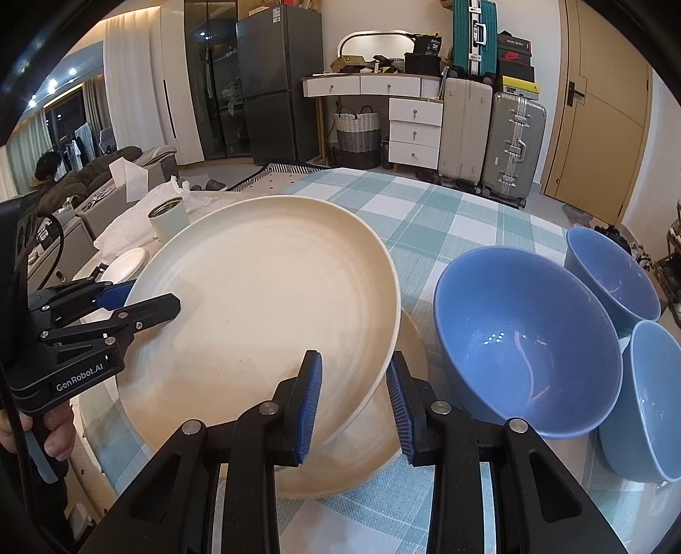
camera-to-spot at (215, 276) distance ... 0.2 m
depth at the spot at (295, 177) ... 2.0 m
the spot at (296, 104)/the spot at (318, 501) closer to camera ... the spot at (318, 501)
farther target (the spot at (475, 116), the spot at (382, 144)) ... the spot at (382, 144)
the spot at (305, 144) z-depth ... 2.1 m
